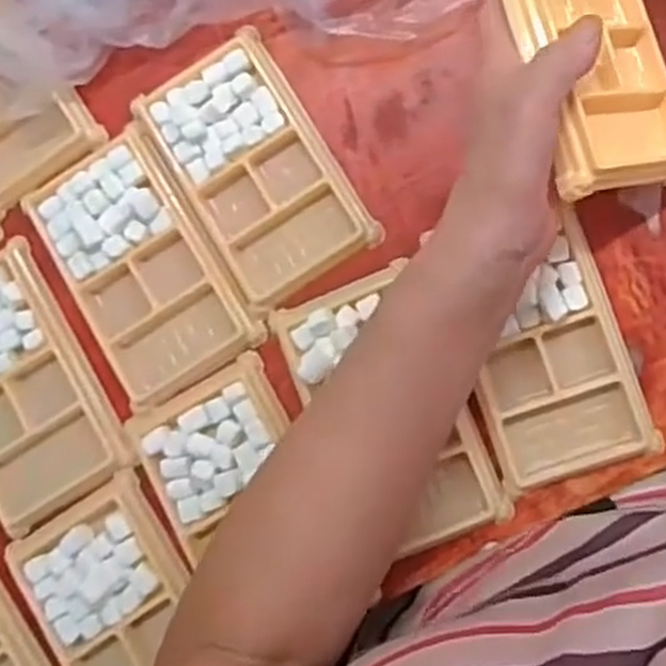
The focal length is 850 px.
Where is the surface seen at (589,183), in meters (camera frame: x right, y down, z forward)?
(0.113, -0.066, 0.360)

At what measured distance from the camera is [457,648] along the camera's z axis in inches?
12.19

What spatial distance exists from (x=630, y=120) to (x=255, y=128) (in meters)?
0.194

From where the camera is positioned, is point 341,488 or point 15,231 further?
point 15,231

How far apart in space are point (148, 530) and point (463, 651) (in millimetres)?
222

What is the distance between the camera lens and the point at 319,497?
362 millimetres

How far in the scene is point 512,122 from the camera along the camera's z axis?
332 millimetres

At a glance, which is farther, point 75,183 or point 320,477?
point 75,183

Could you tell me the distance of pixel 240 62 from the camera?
17.74 inches

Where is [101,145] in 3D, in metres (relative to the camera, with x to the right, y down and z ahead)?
(-0.126, -0.106, 0.477)

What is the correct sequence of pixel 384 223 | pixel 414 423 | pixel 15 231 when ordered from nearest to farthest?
pixel 414 423, pixel 384 223, pixel 15 231

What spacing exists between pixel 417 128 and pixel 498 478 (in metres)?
0.185

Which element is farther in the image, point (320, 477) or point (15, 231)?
point (15, 231)

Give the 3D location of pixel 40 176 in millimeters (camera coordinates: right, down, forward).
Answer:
(-161, -90, 488)

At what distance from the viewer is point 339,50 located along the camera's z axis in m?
0.442

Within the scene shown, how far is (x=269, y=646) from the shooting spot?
1.198 ft

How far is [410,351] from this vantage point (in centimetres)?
35.5

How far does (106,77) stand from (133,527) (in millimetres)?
242

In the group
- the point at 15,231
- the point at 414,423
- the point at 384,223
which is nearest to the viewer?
the point at 414,423

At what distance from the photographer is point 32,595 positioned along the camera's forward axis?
494 millimetres

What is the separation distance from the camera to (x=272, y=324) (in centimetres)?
46.5

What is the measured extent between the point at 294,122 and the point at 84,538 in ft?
0.793
